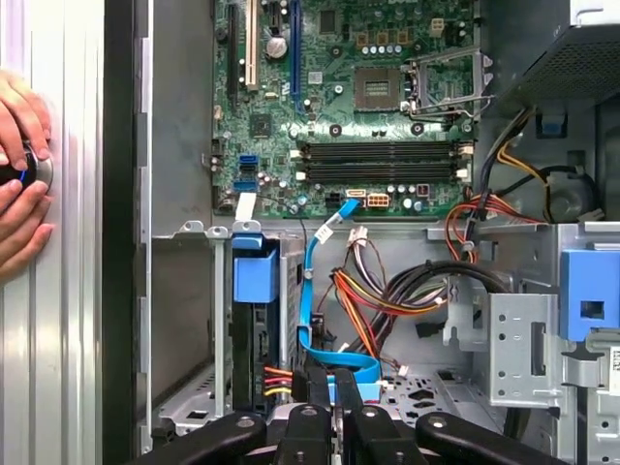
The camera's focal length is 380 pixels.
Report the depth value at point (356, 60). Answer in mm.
363
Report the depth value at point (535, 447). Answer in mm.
223
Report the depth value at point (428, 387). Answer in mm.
340
